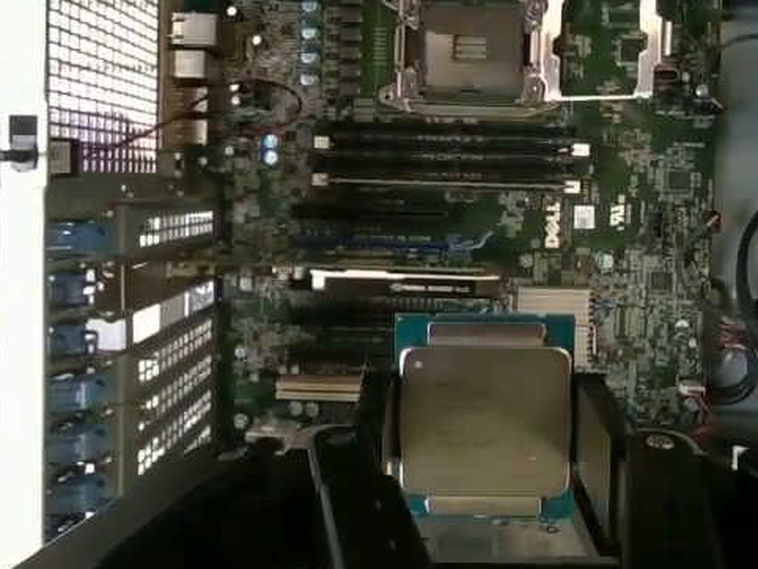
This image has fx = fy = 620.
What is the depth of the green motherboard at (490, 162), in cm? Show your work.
True size ≈ 28.8 cm
Endpoints: (214, 162), (713, 162)
Size in the image = 713 - 214 = 499 px
Depth = focal length × true size / size in the image = 620 × 28.8 / 499 = 35.8 cm
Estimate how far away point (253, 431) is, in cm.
36.4
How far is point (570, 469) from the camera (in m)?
0.156
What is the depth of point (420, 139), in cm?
35.5
